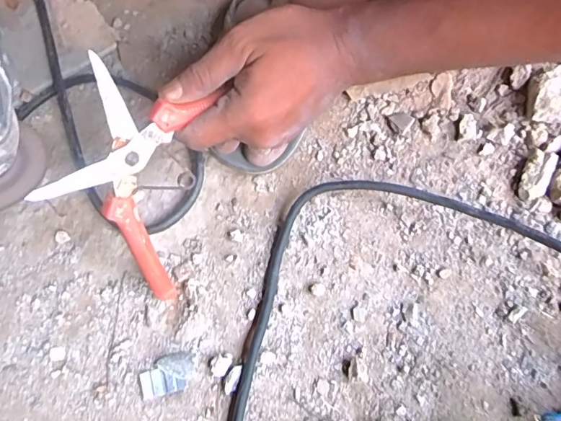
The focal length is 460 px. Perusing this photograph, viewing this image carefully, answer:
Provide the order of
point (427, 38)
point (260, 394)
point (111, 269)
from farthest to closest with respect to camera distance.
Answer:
point (111, 269) > point (260, 394) > point (427, 38)

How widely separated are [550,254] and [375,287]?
136 mm

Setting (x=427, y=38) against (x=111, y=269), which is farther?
(x=111, y=269)

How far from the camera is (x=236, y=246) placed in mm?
359

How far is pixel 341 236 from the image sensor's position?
0.361m

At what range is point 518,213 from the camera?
1.180 feet

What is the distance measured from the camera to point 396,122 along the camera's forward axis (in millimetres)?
389

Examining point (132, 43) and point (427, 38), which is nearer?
point (427, 38)

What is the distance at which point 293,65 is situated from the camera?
0.280 meters

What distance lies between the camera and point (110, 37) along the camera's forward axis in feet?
1.380

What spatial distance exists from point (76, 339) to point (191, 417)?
0.104m

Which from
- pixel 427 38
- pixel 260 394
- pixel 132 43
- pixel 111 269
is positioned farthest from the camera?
pixel 132 43

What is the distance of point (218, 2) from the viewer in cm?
43.1

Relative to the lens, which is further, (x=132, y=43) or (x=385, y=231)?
(x=132, y=43)

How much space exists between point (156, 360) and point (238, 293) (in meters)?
0.076

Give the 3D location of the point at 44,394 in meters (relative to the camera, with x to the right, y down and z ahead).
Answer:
(-0.169, 0.132, 0.327)

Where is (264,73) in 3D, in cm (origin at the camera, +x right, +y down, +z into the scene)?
(-0.9, -8.2, 27.4)

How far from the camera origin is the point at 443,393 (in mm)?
317

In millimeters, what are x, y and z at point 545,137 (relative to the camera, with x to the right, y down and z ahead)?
(216, -60, 371)

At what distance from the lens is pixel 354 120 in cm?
39.4

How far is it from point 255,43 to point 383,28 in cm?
7.7

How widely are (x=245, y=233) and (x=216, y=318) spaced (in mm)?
69

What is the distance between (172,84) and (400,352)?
0.242m
